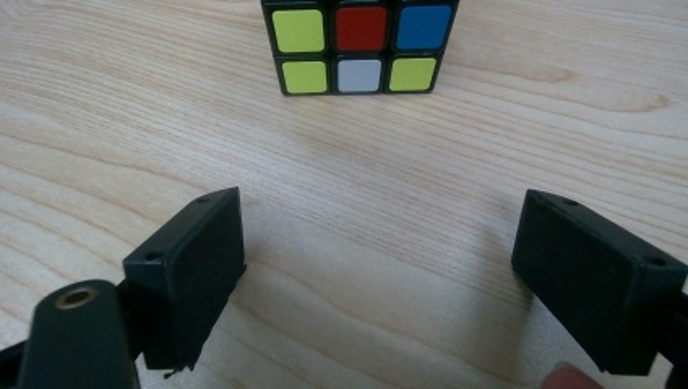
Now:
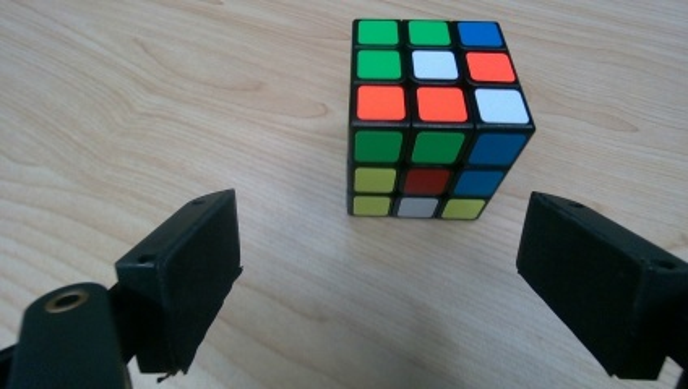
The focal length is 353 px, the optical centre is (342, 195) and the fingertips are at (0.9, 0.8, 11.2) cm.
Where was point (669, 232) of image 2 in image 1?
[646, 94]
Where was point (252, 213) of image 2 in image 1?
[173, 101]
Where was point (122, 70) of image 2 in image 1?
out of view
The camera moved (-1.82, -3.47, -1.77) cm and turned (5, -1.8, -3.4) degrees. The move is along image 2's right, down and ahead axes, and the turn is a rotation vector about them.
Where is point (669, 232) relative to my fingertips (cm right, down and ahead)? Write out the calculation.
In image 1: (646, 94)
Lens distortion: small
Corrected for the turn = (646, 94) rotated by (-5, 1.8, 3.4) degrees = (664, 143)
Disparity in y = 143 - 232 = -89 px
Pixels from centre = 143 - 195 = -52 px
Depth = (focal length × move down - pixels from centre × move ahead) / disparity = (353 × (-3.47) - (-52) × (-1.77)) / (-89) = (-1224.91 - 92.04) / (-89) = -1316.95 / (-89) = 14.8 cm
Right of the camera = (x - centre x) × depth / focal length = (669 - 342) × 14.8 / 353 = 13.7 cm
Down from the camera = (y - centre y) × depth / focal length = (232 - 195) × 14.8 / 353 = 1.6 cm
Offset = (right, down, depth) - fingertips = (13.7, 1.6, 14.8) - (0.9, 0.8, 11.2) = (12.8, 0.8, 3.6) cm
Is that point where the fingertips would close? no
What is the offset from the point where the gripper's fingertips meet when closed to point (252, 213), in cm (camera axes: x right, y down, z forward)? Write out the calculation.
In image 1: (173, 101)
Lens distortion: small
Corrected for the turn = (173, 101) rotated by (-5, 1.8, 3.4) degrees = (194, 125)
Disparity in y = 125 - 213 = -88 px
Pixels from centre = 125 - 195 = -70 px
Depth = (focal length × move down - pixels from centre × move ahead) / disparity = (353 × (-3.47) - (-70) × (-1.77)) / (-88) = (-1224.91 - 123.9) / (-88) = -1348.81 / (-88) = 15.3 cm
Right of the camera = (x - centre x) × depth / focal length = (252 - 342) × 15.3 / 353 = -3.9 cm
Down from the camera = (y - centre y) × depth / focal length = (213 - 195) × 15.3 / 353 = 0.8 cm
Offset = (right, down, depth) - fingertips = (-3.9, 0.8, 15.3) - (0.9, 0.8, 11.2) = (-4.8, 0.0, 4.1) cm
Is that point where the fingertips would close? no
